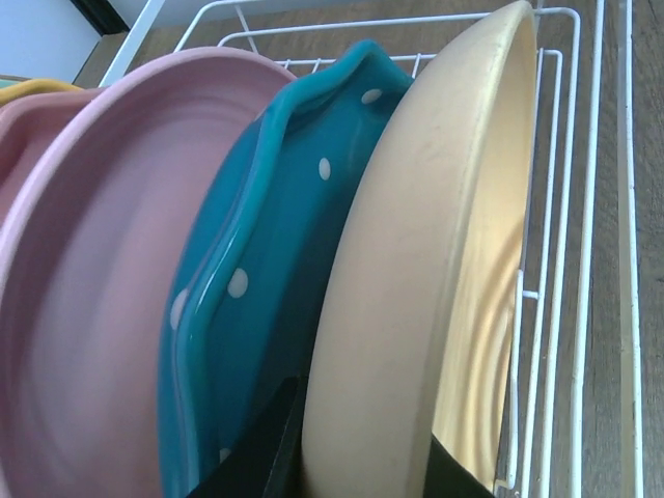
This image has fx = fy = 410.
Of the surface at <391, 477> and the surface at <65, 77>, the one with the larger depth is the surface at <65, 77>.
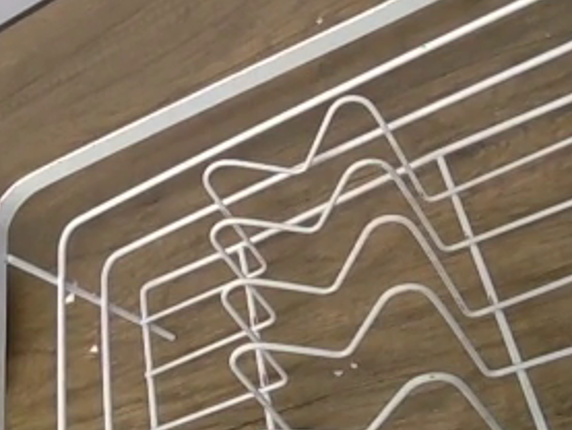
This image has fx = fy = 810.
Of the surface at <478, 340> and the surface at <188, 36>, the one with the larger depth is the surface at <188, 36>.
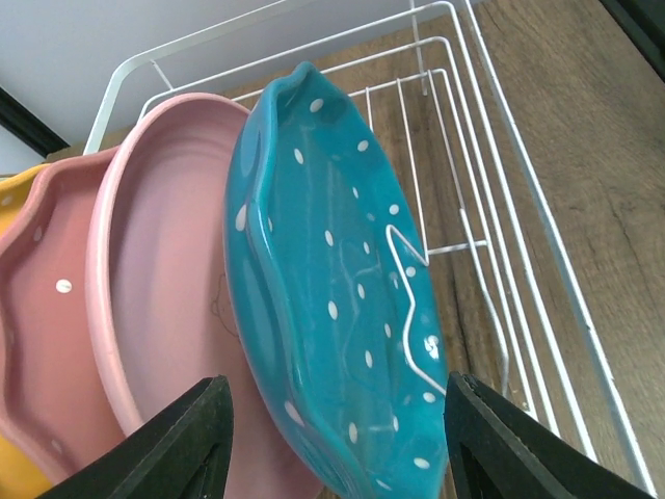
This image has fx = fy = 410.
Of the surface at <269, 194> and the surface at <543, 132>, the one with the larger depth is the surface at <543, 132>.
